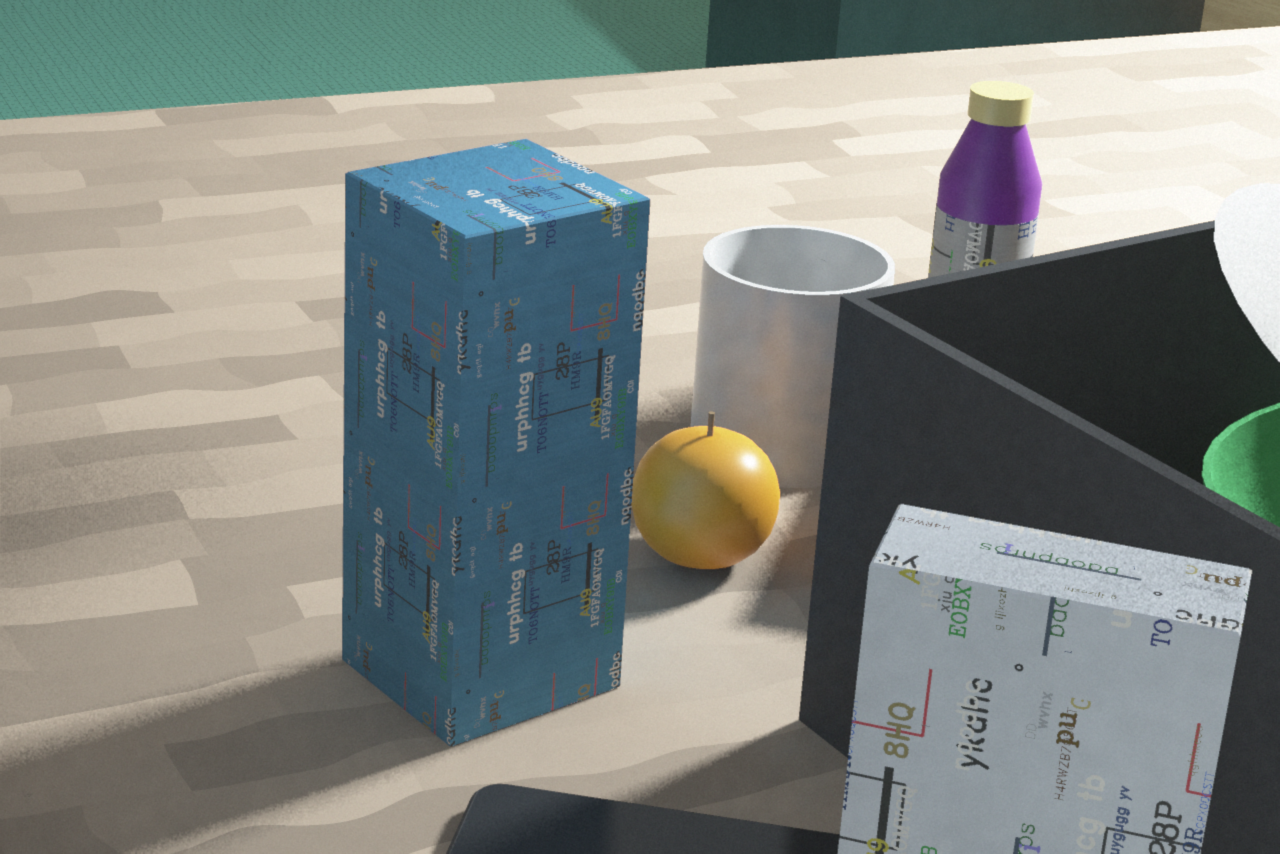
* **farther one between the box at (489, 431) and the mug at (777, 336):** mug
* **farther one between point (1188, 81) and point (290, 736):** point (1188, 81)
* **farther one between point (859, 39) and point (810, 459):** point (859, 39)
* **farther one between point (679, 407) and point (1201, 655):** point (679, 407)
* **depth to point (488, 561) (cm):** 85.4
